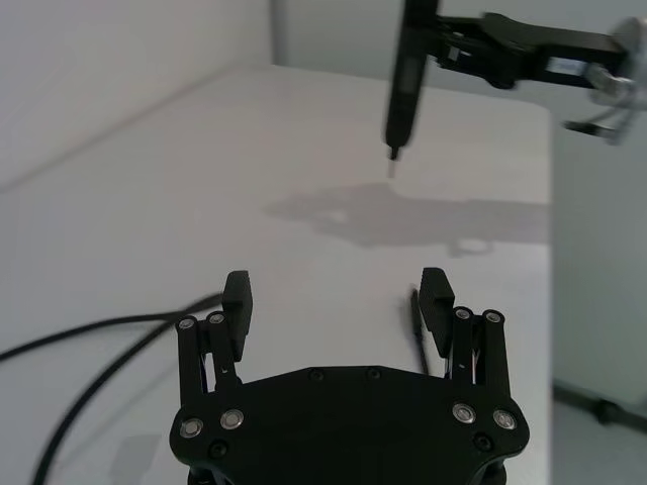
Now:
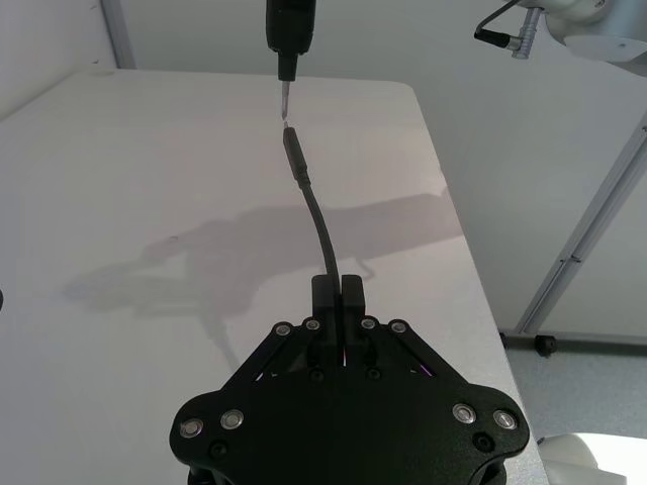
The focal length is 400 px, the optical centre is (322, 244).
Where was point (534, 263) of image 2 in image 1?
out of view
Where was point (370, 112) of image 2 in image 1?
[492, 131]
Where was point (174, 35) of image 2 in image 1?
[326, 37]
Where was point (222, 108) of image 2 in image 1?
[348, 109]
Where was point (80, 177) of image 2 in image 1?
[215, 152]
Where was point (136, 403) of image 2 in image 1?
hidden
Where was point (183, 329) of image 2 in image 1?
[255, 295]
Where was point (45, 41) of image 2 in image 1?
[221, 36]
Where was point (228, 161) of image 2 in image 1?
[338, 158]
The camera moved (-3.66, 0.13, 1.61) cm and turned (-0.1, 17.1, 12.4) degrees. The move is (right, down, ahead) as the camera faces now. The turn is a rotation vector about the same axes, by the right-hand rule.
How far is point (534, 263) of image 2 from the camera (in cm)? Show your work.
In image 1: out of view, so can't triangulate
Depth ≈ 93.9 cm
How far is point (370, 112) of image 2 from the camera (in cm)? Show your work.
In image 1: (492, 131)
Lens distortion: small
Corrected for the turn = (492, 131) rotated by (0.1, -17.1, -12.4) degrees = (339, 119)
Parallax in x = 339 − 370 = -31 px
Pixels from centre = 339 − 322 = 17 px
Depth = (focal length × move right − pixels from centre × move ahead) / parallax = (400 × (-3.66) − 17 × 1.61) / (-31) = (-1464 − 27.37) / (-31) = -1491.37 / (-31) = 48.1 cm
